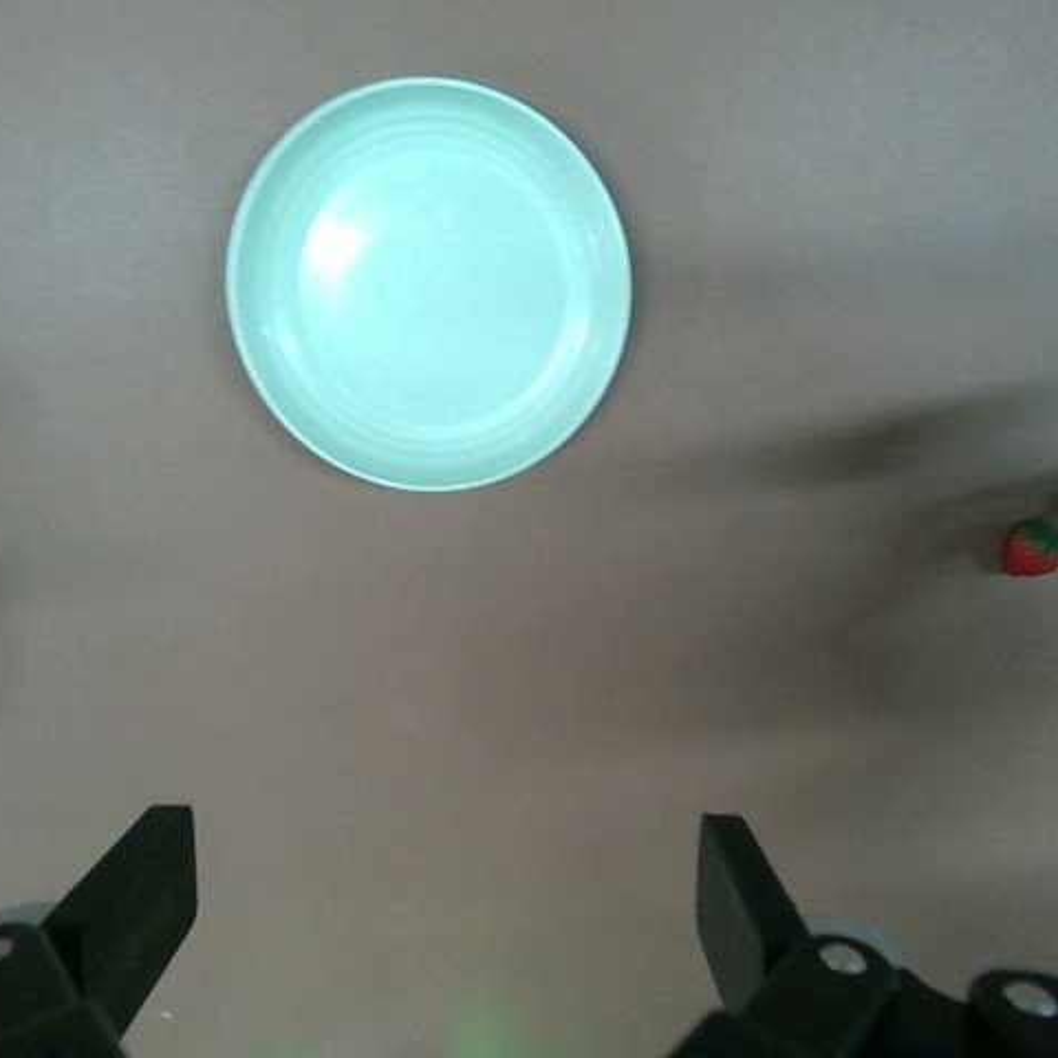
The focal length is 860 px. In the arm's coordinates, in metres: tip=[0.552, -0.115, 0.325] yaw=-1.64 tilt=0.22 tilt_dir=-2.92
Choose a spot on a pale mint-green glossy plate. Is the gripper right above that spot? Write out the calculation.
Pale mint-green glossy plate: at (430, 285)
Spot straight below the gripper: (446, 489)
Offset right in the picture: about -0.004 m
Offset up in the picture: about 0.105 m
Picture right, in the arm's axes = (cos(yaw), sin(yaw)) = (cos(-1.64), sin(-1.64)) = (-0.069, -0.998)
Picture up, in the arm's axes = (-sin(yaw), cos(yaw)) = (0.998, -0.069)
Move = offset right * picture right + offset up * picture up = -0.004 * (-0.069, -0.998) + 0.105 * (0.998, -0.069) = (0.105, -0.003) m
Target = tip + move = (0.552, -0.115) + (0.105, -0.003) = (0.657, -0.118) m
Distance to move = sqrt(0.105^2 + (-0.003)^2) = 0.105 m
Lined up (within 0.02 m)? 0.105 >= 0.02, so no
